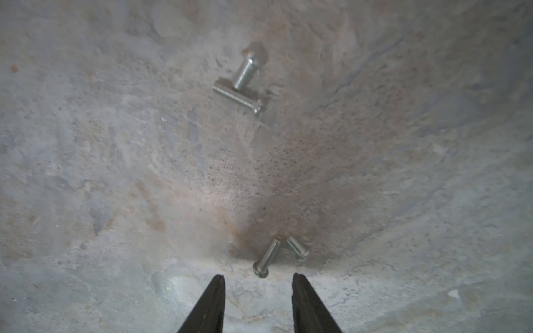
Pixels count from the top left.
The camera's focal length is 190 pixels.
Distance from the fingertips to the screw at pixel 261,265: 0.6 in.
